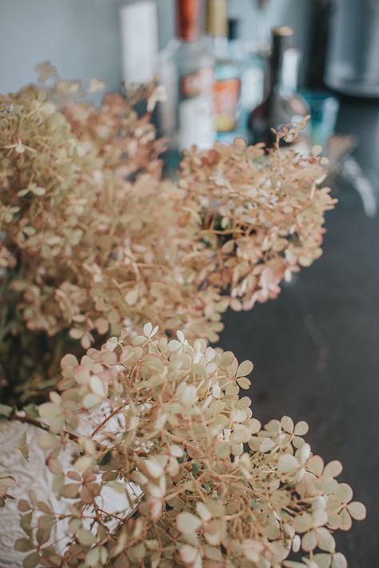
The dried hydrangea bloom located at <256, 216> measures 0.15 metres across.
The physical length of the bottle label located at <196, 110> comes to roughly 0.11 metres.
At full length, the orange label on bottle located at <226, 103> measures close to 0.08 metres.
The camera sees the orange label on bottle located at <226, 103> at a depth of 1.42 metres.
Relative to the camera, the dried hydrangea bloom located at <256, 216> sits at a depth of 0.80 metres.
